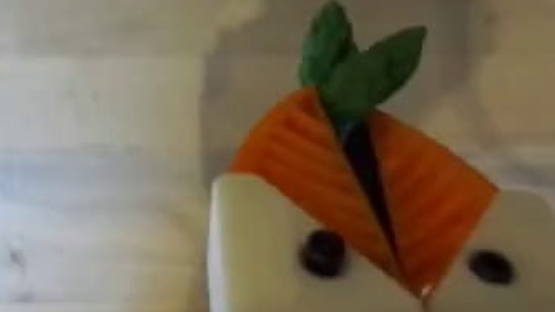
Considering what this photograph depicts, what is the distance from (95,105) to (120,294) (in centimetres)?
11.2

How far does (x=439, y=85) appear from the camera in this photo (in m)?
0.313

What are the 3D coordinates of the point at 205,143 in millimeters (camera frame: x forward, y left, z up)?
(311, 38, 6)

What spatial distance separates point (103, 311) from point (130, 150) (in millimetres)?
98

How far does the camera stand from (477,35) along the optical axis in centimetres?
30.5

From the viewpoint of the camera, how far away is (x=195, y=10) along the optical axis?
284 millimetres

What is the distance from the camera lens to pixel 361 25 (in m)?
0.301

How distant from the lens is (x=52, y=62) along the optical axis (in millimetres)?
282

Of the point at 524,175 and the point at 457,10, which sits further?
the point at 524,175

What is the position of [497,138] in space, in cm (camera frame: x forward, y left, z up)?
(32.3, -10.9, 0.9)

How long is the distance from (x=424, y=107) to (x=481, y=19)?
0.049m

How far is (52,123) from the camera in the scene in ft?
0.960

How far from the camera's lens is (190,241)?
1.081ft

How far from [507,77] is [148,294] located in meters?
0.219

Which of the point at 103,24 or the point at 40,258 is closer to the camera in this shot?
the point at 103,24

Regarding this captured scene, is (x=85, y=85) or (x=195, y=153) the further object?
(x=195, y=153)

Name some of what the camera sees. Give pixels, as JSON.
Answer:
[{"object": "vegetable", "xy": [354, 72]}]

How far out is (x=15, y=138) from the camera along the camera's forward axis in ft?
0.959
